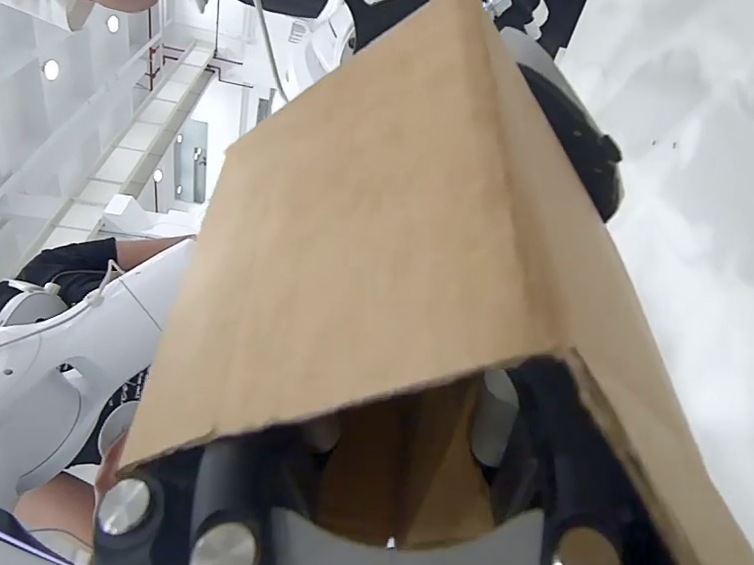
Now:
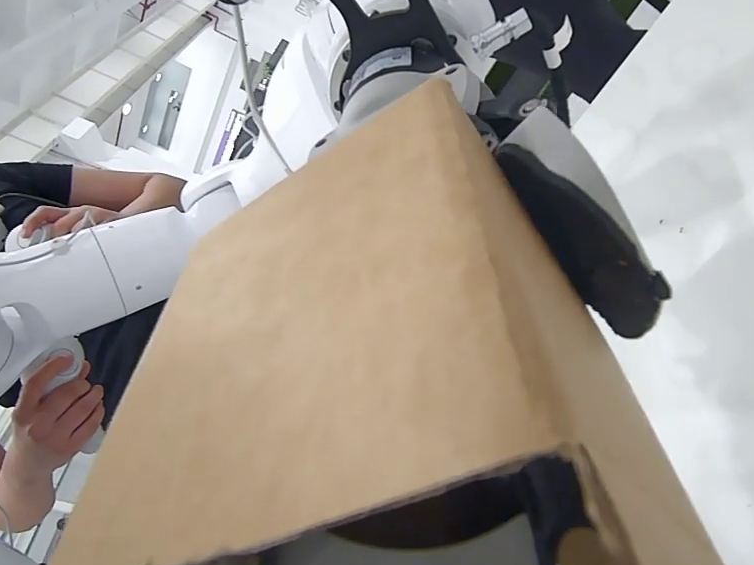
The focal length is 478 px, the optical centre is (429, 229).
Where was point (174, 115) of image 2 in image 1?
[202, 170]
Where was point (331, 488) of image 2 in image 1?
moved
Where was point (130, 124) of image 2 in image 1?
[164, 189]
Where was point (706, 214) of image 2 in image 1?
[684, 121]
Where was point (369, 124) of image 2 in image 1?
moved
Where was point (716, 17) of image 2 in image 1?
out of view
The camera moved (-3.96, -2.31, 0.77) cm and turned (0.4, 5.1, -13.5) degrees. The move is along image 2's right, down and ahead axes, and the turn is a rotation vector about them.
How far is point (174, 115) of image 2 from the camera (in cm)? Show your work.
Match in image 1: (202, 170)
Lens distortion: small
With the camera's turn undone = (202, 170) rotated by (-0.4, -5.1, 13.5) degrees = (169, 112)
Disparity in x = 169 - 174 = -5 px, too small to triangulate
Depth ≈ 501.5 cm
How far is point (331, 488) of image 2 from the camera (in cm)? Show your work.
Match in image 1: it moved, so can't triangulate
Depth ≈ 5.1 cm
